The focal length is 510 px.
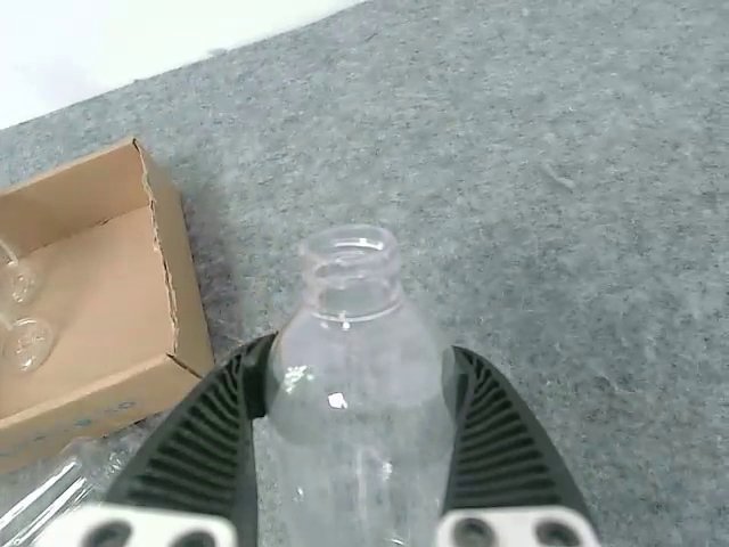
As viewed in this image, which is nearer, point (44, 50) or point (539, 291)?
point (539, 291)

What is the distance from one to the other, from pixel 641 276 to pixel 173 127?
0.329 metres

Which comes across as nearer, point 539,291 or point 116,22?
point 539,291

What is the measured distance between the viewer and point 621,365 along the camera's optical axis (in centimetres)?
24.5

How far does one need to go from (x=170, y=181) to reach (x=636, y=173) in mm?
285

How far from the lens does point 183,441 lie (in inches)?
3.74

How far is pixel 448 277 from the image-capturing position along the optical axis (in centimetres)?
28.6

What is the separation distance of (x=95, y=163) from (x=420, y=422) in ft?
0.970

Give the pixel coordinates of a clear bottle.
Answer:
(354, 389)

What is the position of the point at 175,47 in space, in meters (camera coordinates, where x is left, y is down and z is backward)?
(0.169, -0.193, -0.437)

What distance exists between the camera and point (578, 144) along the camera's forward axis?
0.295 meters

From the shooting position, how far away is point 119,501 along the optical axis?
80mm

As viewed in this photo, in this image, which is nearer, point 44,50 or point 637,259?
point 637,259

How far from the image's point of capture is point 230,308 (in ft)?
1.005

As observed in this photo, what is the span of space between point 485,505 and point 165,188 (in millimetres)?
298

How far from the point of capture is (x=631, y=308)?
25.3cm

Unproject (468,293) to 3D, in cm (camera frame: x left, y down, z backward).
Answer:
(-5.1, 1.0, -27.9)

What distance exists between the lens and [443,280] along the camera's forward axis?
286mm
